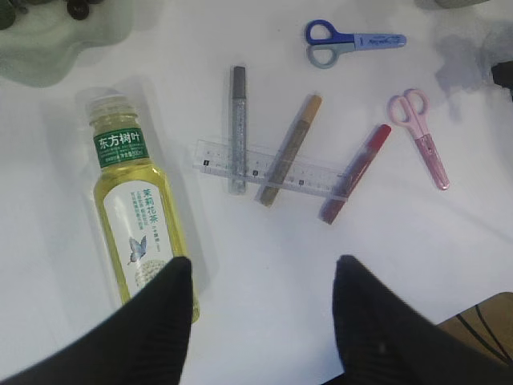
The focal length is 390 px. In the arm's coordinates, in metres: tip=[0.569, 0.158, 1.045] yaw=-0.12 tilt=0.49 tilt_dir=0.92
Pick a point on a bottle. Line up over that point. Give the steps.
Bottle: at (139, 220)
Where the gripper would land: (187, 223)
Gap right in the image: about -0.043 m
Gap up in the image: about 0.007 m
Image right, in the arm's axes = (cos(yaw), sin(yaw)) = (cos(-0.12), sin(-0.12)) = (0.993, -0.120)
Image up, in the arm's axes = (-sin(yaw), cos(yaw)) = (0.120, 0.993)
Move = gap right * image right + gap up * image up = -0.043 * (0.993, -0.120) + 0.007 * (0.120, 0.993) = (-0.042, 0.012) m
Goal = tip + move = (0.569, 0.158) + (-0.042, 0.012) = (0.527, 0.170) m
Length of the move = sqrt((-0.042)^2 + 0.012^2) = 0.044 m
Lined up before the move (within 0.02 m)? 0.044 >= 0.02, so no
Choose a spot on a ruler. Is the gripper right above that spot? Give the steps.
Ruler: at (310, 180)
Where the gripper would land: (187, 223)
Gap right in the image: about 0.128 m
Gap up in the image: about 0.045 m
Image right, in the arm's axes = (cos(yaw), sin(yaw)) = (cos(-0.12), sin(-0.12)) = (0.993, -0.120)
Image up, in the arm's axes = (-sin(yaw), cos(yaw)) = (0.120, 0.993)
Move = gap right * image right + gap up * image up = 0.128 * (0.993, -0.120) + 0.045 * (0.120, 0.993) = (0.133, 0.029) m
Goal = tip + move = (0.569, 0.158) + (0.133, 0.029) = (0.702, 0.187) m
Length of the move = sqrt(0.133^2 + 0.029^2) = 0.136 m
Lined up (within 0.02 m)? 0.136 >= 0.02, so no
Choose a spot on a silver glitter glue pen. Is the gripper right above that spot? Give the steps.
Silver glitter glue pen: at (237, 184)
Where the gripper would land: (187, 223)
Gap right in the image: about 0.050 m
Gap up in the image: about 0.039 m
Image right, in the arm's axes = (cos(yaw), sin(yaw)) = (cos(-0.12), sin(-0.12)) = (0.993, -0.120)
Image up, in the arm's axes = (-sin(yaw), cos(yaw)) = (0.120, 0.993)
Move = gap right * image right + gap up * image up = 0.050 * (0.993, -0.120) + 0.039 * (0.120, 0.993) = (0.054, 0.033) m
Goal = tip + move = (0.569, 0.158) + (0.054, 0.033) = (0.623, 0.191) m
Length of the move = sqrt(0.054^2 + 0.033^2) = 0.063 m
Lined up (within 0.02 m)? 0.063 >= 0.02, so no
